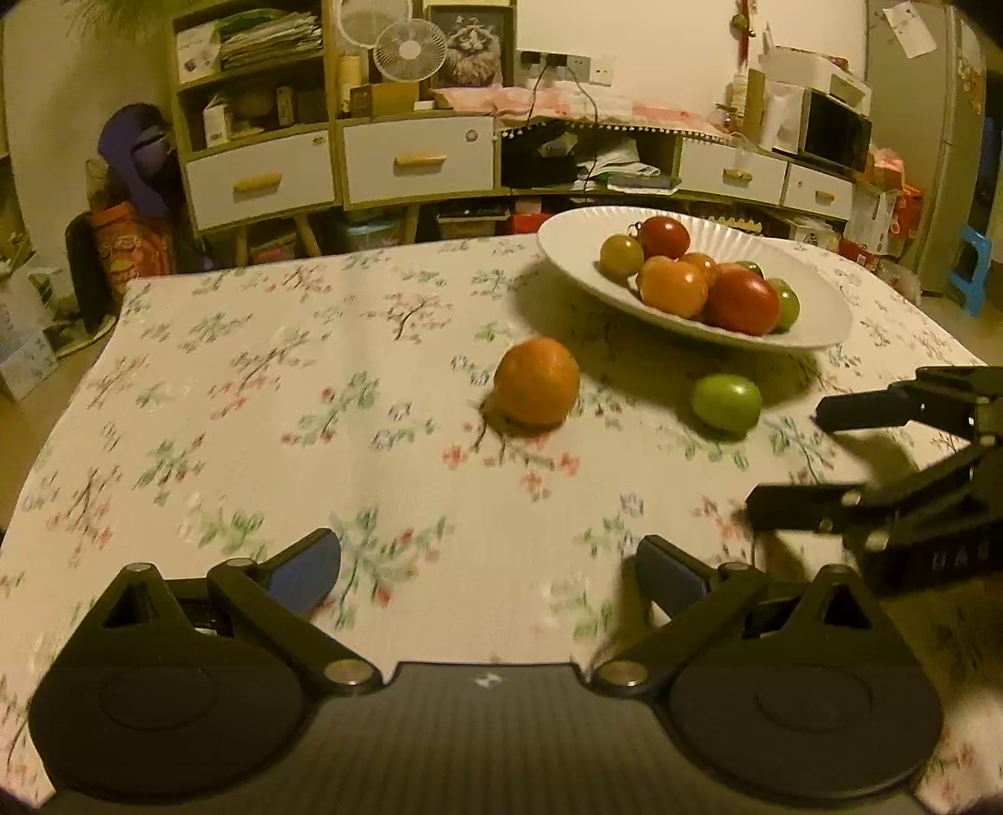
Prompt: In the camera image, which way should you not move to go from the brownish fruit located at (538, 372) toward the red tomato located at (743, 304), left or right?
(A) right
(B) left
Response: (B) left

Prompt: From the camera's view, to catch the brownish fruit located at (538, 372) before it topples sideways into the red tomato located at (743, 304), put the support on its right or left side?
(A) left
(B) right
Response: (B) right

